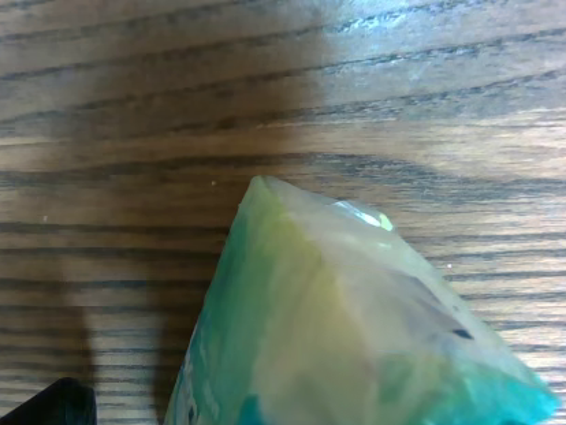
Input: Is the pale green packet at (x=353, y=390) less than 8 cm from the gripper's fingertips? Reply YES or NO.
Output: YES
